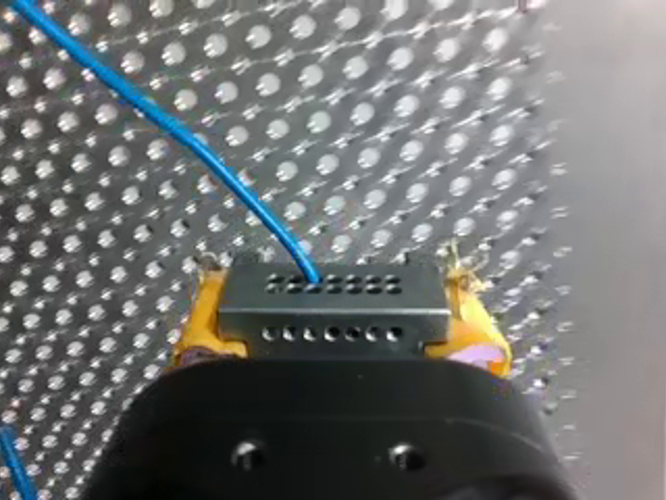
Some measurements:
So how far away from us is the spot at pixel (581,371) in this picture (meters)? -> 0.32 m or so.
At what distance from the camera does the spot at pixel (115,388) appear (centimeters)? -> Estimated at 36 cm.
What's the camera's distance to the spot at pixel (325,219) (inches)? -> That's 12 in.
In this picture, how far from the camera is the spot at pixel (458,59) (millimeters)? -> About 270 mm.
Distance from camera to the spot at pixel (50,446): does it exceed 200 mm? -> Yep
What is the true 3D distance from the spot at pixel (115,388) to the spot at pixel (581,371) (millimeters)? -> About 257 mm.
